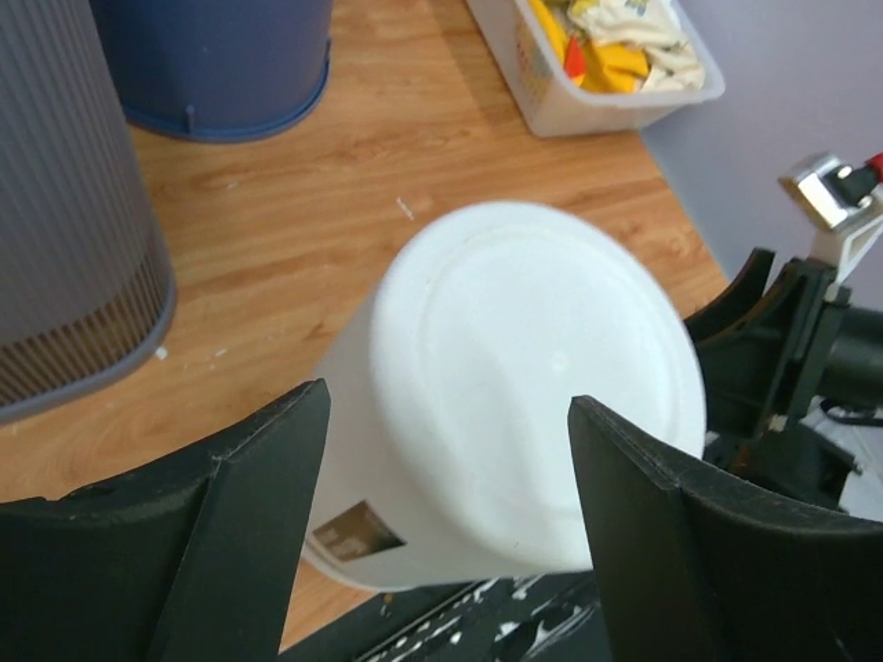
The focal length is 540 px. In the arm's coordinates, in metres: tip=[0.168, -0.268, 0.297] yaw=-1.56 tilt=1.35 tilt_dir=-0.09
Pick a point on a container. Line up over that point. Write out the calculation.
Container: at (511, 311)
Where the gripper would land: (399, 440)
Offset right in the picture: about 0.042 m
Offset up in the picture: about 0.057 m
Picture right, in the arm's axes = (cos(yaw), sin(yaw)) = (cos(-1.56), sin(-1.56)) = (0.011, -1.000)
Picture up, in the arm's axes = (-sin(yaw), cos(yaw)) = (1.000, 0.011)
Move = offset right * picture right + offset up * picture up = 0.042 * (0.011, -1.000) + 0.057 * (1.000, 0.011) = (0.057, -0.041) m
Goal = tip + move = (0.168, -0.268) + (0.057, -0.041) = (0.225, -0.309) m
Distance to move = sqrt(0.057^2 + (-0.041)^2) = 0.070 m
Lined up before the move (within 0.02 m)? 0.070 >= 0.02, so no
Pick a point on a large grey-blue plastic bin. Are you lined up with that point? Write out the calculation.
Large grey-blue plastic bin: at (203, 69)
Where the gripper would land: (399, 440)
Offset right in the picture: about -0.127 m
Offset up in the picture: about 0.307 m
Picture right, in the arm's axes = (cos(yaw), sin(yaw)) = (cos(-1.56), sin(-1.56)) = (0.011, -1.000)
Picture up, in the arm's axes = (-sin(yaw), cos(yaw)) = (1.000, 0.011)
Move = offset right * picture right + offset up * picture up = -0.127 * (0.011, -1.000) + 0.307 * (1.000, 0.011) = (0.306, 0.130) m
Goal = tip + move = (0.168, -0.268) + (0.306, 0.130) = (0.474, -0.138) m
Distance to move = sqrt(0.306^2 + 0.130^2) = 0.332 m
Lined up (within 0.02 m)? 0.332 >= 0.02, so no
